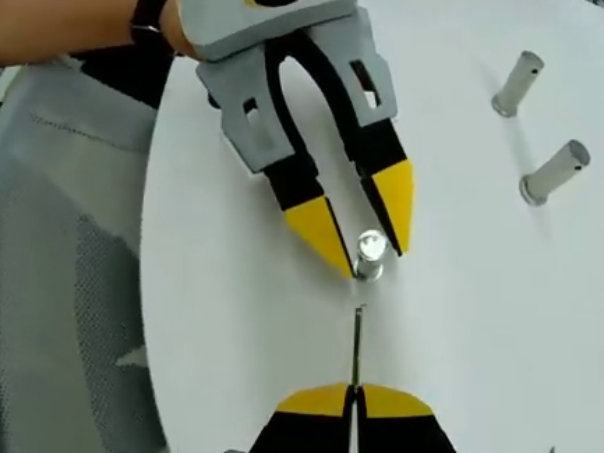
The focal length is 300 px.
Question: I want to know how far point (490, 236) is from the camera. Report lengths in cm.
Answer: 17.1 cm

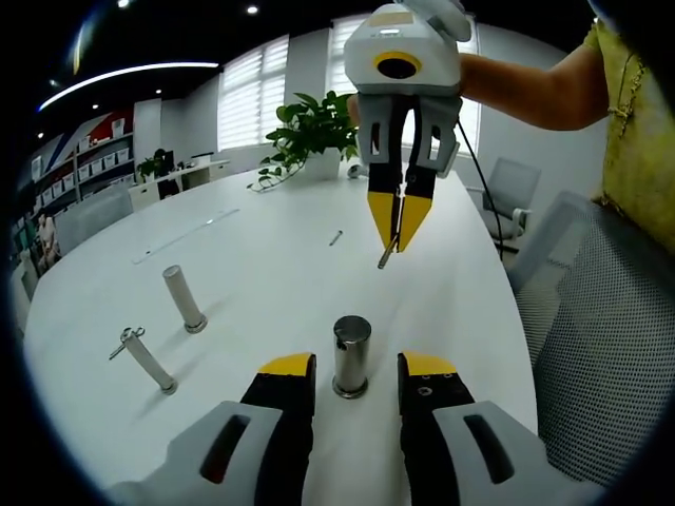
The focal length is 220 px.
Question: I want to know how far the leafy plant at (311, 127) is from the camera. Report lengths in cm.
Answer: 65.9 cm

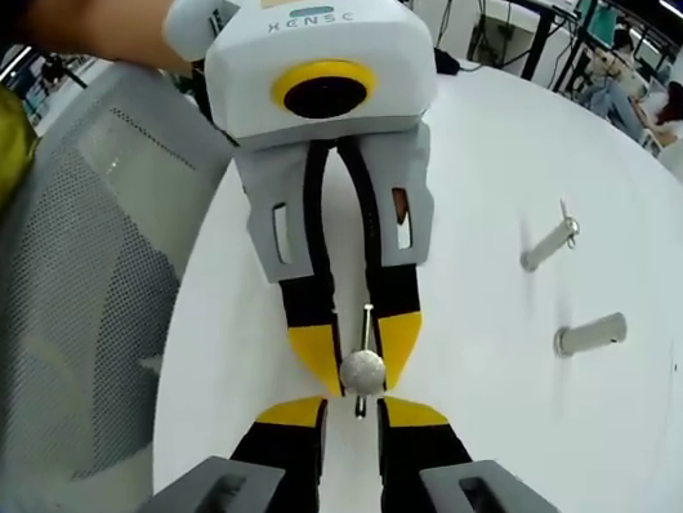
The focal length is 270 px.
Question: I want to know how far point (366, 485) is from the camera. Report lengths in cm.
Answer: 12.8 cm

